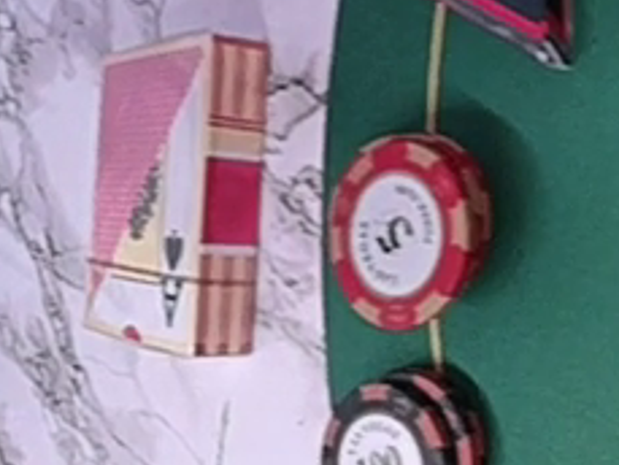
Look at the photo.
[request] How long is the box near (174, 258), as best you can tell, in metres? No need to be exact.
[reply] 0.09 metres
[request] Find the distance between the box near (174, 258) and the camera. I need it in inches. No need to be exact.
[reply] 10 inches
